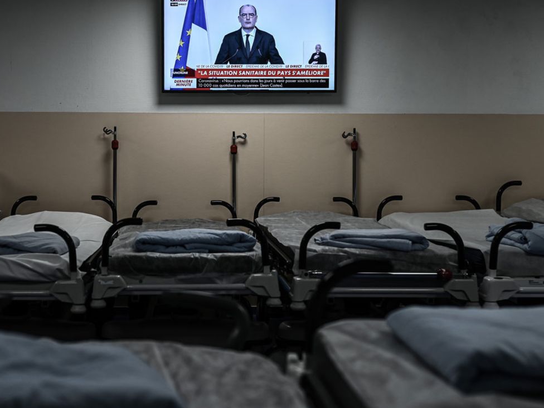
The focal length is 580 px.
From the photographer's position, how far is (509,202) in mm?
5169

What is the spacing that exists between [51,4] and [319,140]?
2505mm

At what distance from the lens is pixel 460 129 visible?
509 centimetres

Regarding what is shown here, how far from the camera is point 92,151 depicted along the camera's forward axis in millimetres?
4807

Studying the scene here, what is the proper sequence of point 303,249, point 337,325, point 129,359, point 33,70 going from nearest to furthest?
point 129,359
point 337,325
point 303,249
point 33,70

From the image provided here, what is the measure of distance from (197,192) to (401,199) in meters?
1.74

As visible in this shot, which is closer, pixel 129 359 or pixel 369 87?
pixel 129 359

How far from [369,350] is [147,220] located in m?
3.78

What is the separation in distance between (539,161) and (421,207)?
1.12m

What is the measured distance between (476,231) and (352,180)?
1.26 metres

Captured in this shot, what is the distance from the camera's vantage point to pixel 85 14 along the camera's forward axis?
4747mm

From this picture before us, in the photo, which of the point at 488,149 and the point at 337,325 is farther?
the point at 488,149

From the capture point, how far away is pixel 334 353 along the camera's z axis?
52.8 inches

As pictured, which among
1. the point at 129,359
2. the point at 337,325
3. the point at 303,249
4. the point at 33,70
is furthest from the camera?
the point at 33,70

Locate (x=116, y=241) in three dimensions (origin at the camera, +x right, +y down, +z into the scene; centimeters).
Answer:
(-98, 23, 361)

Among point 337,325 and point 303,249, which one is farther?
point 303,249

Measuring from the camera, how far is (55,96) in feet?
15.6

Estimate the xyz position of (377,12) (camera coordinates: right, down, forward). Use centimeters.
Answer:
(89, -162, 496)

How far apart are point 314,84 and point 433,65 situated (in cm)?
107

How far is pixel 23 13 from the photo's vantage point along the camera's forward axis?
15.5ft

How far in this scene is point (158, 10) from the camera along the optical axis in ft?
15.7

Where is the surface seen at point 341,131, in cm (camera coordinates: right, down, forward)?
(59, -62, 498)

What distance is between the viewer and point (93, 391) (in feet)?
2.87
